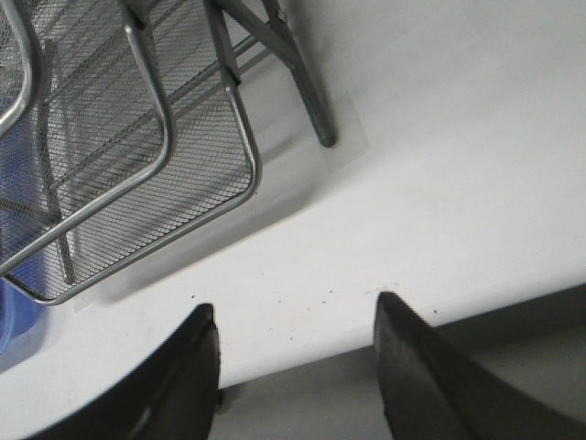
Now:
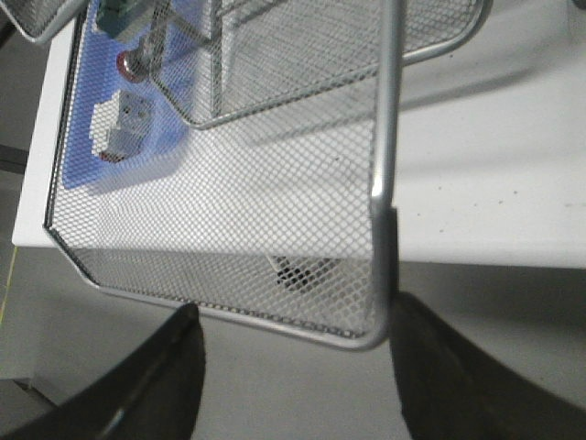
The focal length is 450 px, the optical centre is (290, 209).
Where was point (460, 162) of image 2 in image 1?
[287, 277]
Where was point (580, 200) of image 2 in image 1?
[374, 286]
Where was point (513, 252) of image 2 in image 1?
[345, 340]
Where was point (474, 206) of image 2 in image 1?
[308, 310]
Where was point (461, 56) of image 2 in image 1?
[264, 192]
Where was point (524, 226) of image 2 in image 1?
[345, 317]
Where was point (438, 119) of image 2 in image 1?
[262, 245]
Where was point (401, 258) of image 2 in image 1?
[268, 372]
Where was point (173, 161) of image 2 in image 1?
[35, 339]
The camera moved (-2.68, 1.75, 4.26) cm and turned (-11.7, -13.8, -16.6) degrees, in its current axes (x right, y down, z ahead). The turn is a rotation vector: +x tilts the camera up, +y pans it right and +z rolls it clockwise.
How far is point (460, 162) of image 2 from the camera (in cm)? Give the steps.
Same point in image 1: (287, 277)
Lens distortion: small
Corrected for the turn = (287, 277) rotated by (11.7, 13.8, 16.6) degrees = (389, 198)
Shift in x = 389 − 460 = -71 px
Pixels from centre = 389 − 290 = 99 px
Depth = (focal length × move right − pixels from centre × move ahead) ÷ shift = (450 × (-2.68) − 99 × 4.26) ÷ (-71) = (-1206 − 421.74) ÷ (-71) = -1627.74 ÷ (-71) = 22.9 cm
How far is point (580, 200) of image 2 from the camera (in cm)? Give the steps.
Same point in image 1: (374, 286)
Lens distortion: small
Corrected for the turn = (374, 286) rotated by (11.7, 13.8, 16.6) degrees = (475, 234)
Shift in x = 475 − 580 = -105 px
Pixels from centre = 475 − 290 = 185 px
Depth = (focal length × move right − pixels from centre × move ahead) ÷ shift = (450 × (-2.68) − 185 × 4.26) ÷ (-105) = (-1206 − 788.1) ÷ (-105) = -1994.1 ÷ (-105) = 19.0 cm
